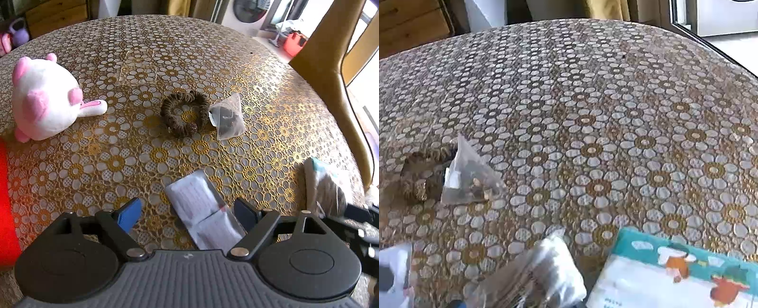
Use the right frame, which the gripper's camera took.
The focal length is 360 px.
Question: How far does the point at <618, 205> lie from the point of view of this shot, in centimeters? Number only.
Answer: 27.1

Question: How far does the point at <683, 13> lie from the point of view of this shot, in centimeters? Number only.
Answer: 154.1

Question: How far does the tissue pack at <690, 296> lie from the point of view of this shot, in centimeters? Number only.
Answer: 18.1

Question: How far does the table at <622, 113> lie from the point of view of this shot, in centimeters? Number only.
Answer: 36.1

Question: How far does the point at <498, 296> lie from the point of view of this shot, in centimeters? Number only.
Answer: 14.0

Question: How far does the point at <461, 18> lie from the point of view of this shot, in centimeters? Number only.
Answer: 166.6

